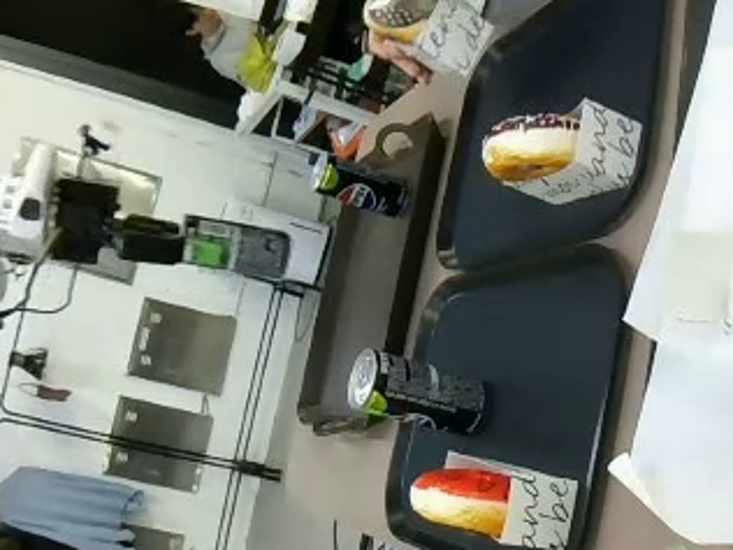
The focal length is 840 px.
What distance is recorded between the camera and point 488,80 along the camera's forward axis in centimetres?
91.4

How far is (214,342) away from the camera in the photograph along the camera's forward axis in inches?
172.62

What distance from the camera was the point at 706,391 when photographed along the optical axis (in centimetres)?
44.9

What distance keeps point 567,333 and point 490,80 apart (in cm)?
37.3

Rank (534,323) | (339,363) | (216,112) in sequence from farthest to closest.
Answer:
(216,112) → (339,363) → (534,323)

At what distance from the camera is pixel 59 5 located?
4351 millimetres

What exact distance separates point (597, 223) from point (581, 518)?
0.23m

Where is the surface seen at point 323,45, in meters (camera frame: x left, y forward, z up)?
(0.197, 3.675, 1.029)

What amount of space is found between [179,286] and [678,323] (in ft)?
13.35

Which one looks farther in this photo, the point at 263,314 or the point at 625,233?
the point at 263,314

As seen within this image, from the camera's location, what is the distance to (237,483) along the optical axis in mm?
4291

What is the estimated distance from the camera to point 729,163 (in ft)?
1.56

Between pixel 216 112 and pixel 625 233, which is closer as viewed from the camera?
pixel 625 233

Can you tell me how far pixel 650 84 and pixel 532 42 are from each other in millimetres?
237

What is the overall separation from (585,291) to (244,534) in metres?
3.94

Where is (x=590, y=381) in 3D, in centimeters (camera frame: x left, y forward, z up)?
(-16.2, 59.2, -7.7)

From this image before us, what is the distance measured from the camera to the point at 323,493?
105.3 centimetres

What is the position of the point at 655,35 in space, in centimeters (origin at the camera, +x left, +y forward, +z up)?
(-22.6, 62.4, 19.3)

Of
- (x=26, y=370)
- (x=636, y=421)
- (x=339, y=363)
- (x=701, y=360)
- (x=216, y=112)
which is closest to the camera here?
(x=701, y=360)

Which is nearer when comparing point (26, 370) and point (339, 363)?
point (339, 363)

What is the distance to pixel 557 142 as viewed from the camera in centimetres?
59.6

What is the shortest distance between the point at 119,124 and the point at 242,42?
3.033ft

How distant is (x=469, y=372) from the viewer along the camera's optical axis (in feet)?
2.52
